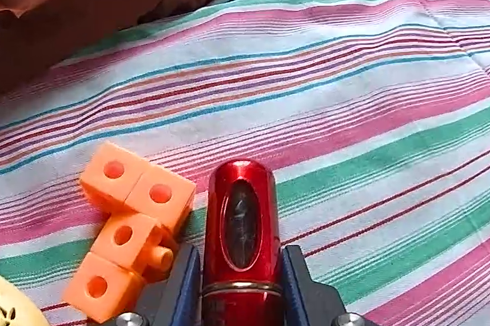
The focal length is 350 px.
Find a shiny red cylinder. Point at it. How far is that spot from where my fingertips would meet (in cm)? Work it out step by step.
Where the fingertips would meet: at (238, 252), depth ≈ 13.1 cm
Shiny red cylinder: at (241, 271), depth ≈ 10.5 cm
Ahead = object depth − fingertip depth = 10.5 − 13.1 = -2.6 cm
Right of the fingertips ≈ 0.1 cm
Down from the fingertips ≈ -0.1 cm
Total distance = √(ahead² + right² + down²) = √((-2.6)² + 0.1² + (-0.1)²) = 2.6 cm
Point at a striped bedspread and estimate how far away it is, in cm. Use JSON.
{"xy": [419, 114], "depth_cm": 16.8}
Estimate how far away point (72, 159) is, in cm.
14.8
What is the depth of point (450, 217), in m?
0.135
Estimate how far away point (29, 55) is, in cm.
17.0
